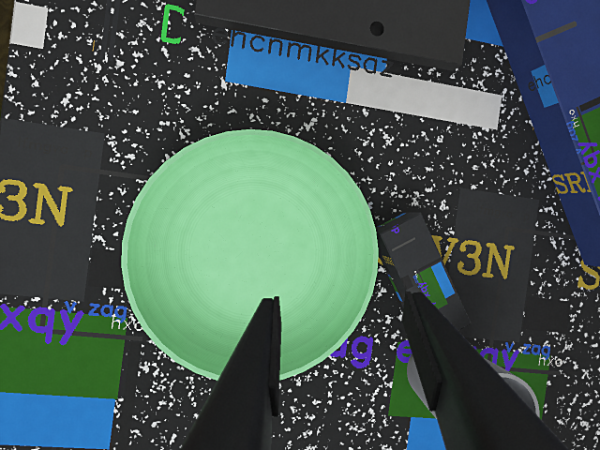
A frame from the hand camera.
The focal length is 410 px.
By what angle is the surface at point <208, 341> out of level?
43 degrees
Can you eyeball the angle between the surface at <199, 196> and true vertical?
60 degrees
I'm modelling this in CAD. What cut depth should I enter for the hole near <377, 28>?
0.6 cm
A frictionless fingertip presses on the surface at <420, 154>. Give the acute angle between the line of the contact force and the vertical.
0 degrees
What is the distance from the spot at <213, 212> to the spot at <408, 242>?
12.0 cm
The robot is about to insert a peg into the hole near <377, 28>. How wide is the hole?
0.9 cm
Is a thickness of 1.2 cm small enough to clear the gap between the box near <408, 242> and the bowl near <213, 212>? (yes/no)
no
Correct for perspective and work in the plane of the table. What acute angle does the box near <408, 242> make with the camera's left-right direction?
64 degrees
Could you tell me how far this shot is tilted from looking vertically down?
9 degrees
